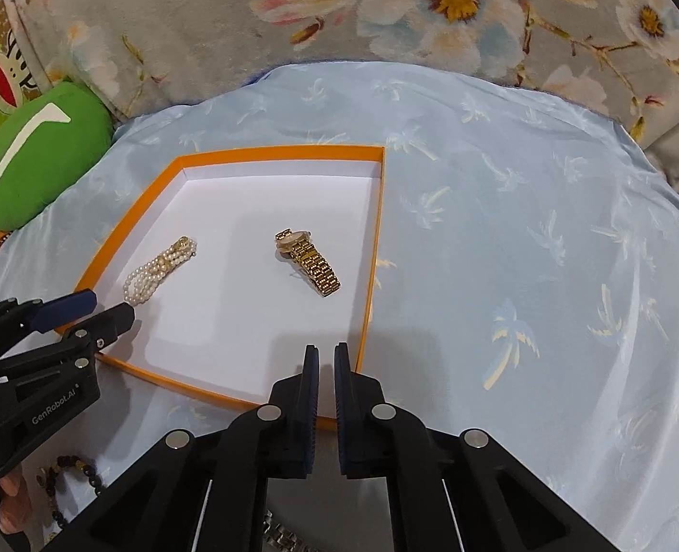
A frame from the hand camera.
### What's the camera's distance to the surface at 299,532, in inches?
3.8

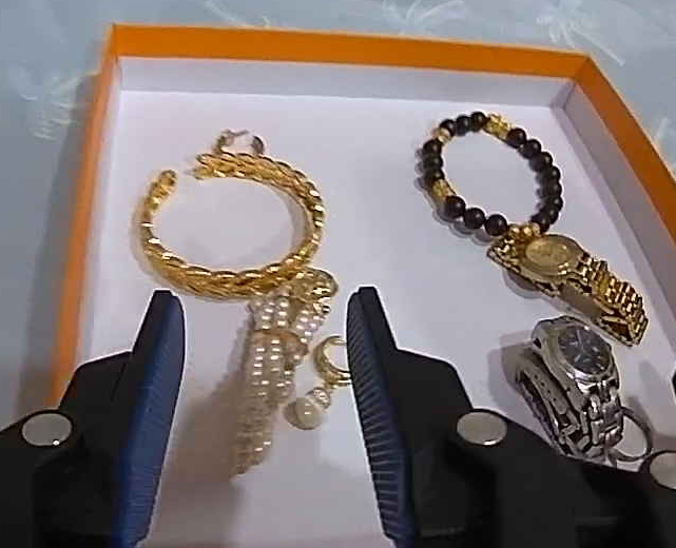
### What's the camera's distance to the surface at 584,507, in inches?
3.0

